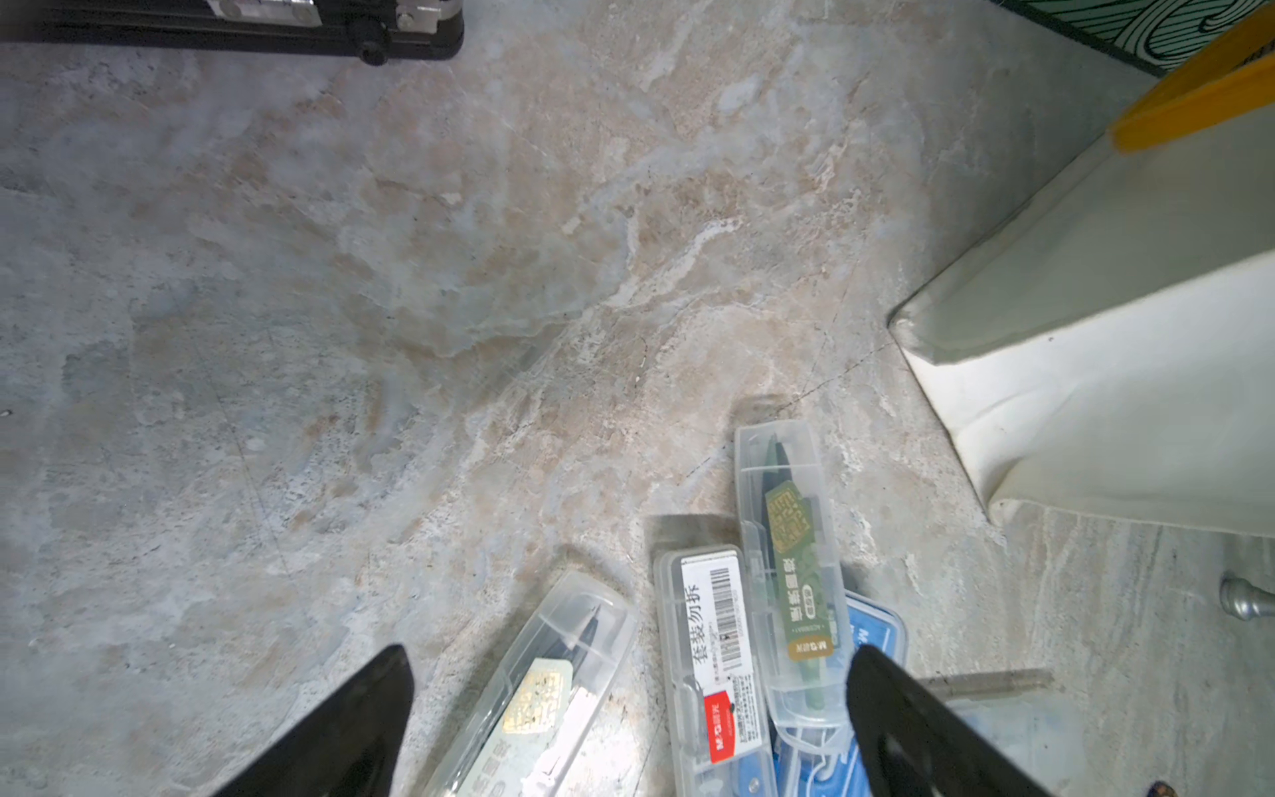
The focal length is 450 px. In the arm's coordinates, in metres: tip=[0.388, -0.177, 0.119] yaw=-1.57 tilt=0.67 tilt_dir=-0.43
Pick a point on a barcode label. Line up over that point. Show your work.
Barcode label: at (719, 649)
Going straight down, the gripper lands at: (553, 559)
Offset right in the picture ≈ 0.071 m
Offset up in the picture ≈ -0.037 m
Picture right, in the arm's axes = (cos(yaw), sin(yaw)) = (cos(-1.57), sin(-1.57)) = (0.001, -1.000)
Picture up, in the arm's axes = (-sin(yaw), cos(yaw)) = (1.000, 0.001)
Move = offset right · picture right + offset up · picture up = 0.071 · (0.001, -1.000) + (-0.037) · (1.000, 0.001) = (-0.037, -0.071) m
New position = tip + move = (0.388, -0.177) + (-0.037, -0.071) = (0.351, -0.248) m
Distance to move = √((-0.037)² + (-0.071)²) = 0.080 m
Lined up before the move (within 0.02 m)? 0.080 ≥ 0.02, so no
